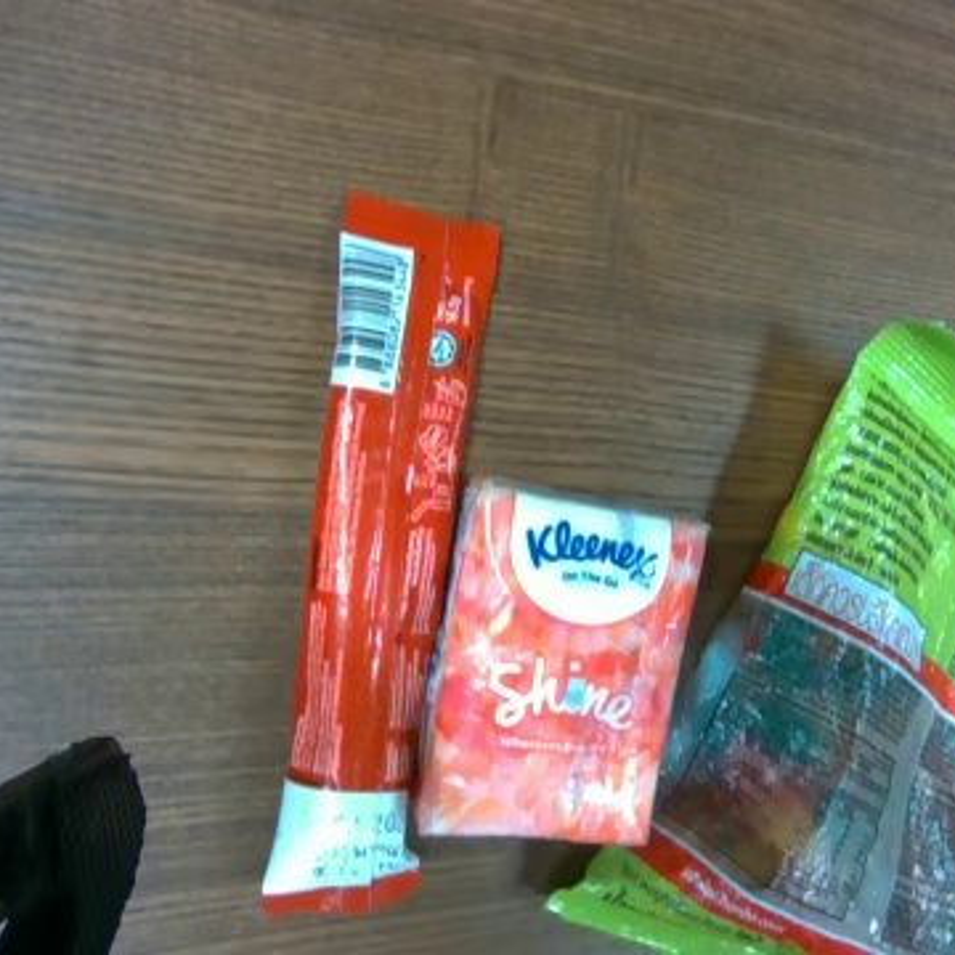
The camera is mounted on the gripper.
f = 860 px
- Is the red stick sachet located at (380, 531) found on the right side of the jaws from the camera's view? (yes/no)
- No
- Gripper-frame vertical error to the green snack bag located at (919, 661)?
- Down: 6.9 centimeters
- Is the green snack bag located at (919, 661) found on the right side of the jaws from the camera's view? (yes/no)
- Yes
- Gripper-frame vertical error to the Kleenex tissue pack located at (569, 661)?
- Down: 4.2 centimeters
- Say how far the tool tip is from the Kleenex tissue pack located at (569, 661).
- About 8.6 centimeters
